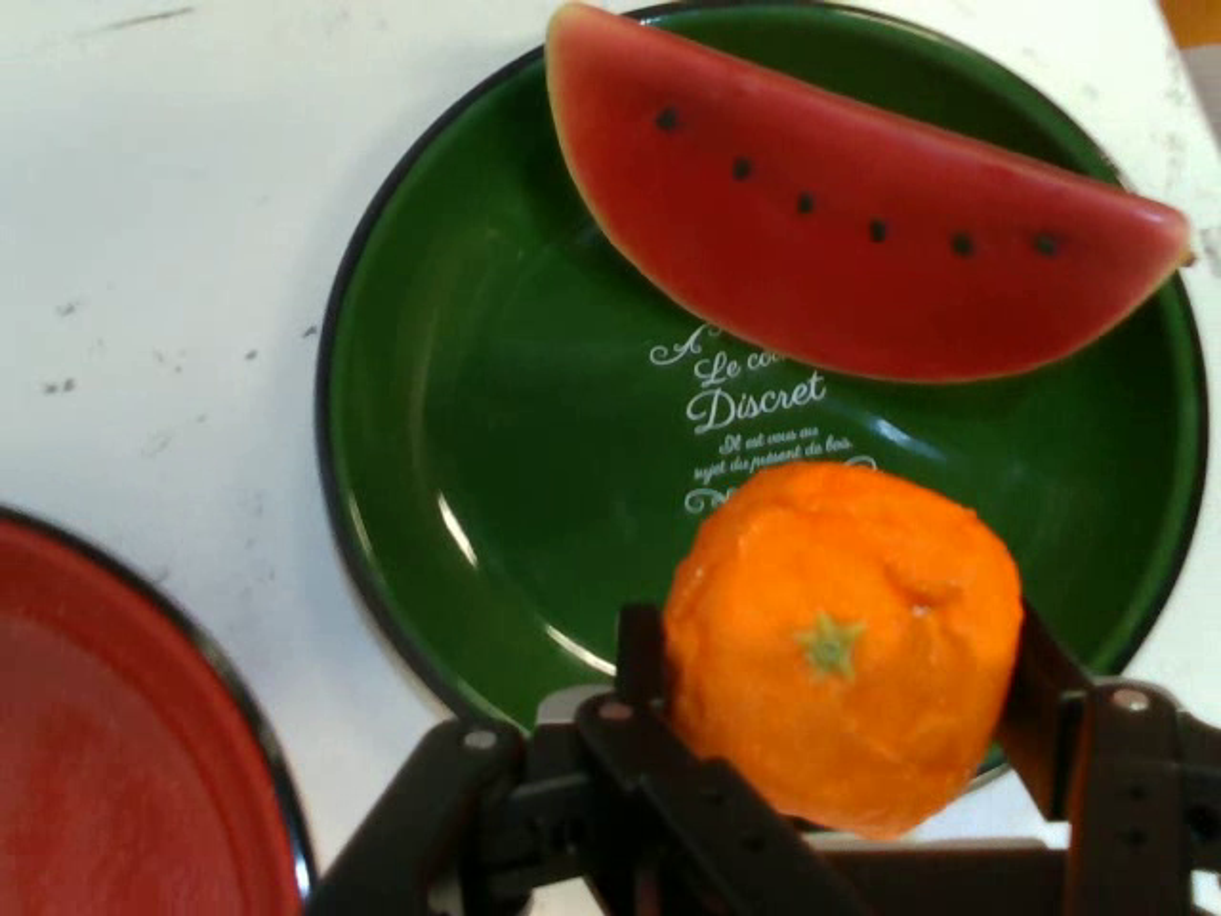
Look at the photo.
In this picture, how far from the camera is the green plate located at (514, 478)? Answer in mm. 314 millimetres.
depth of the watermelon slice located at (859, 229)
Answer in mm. 273 millimetres.
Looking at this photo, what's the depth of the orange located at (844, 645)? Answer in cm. 15.3 centimetres.
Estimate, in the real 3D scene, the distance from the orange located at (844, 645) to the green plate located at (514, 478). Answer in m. 0.172 metres.
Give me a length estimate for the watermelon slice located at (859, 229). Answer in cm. 13.7 centimetres.
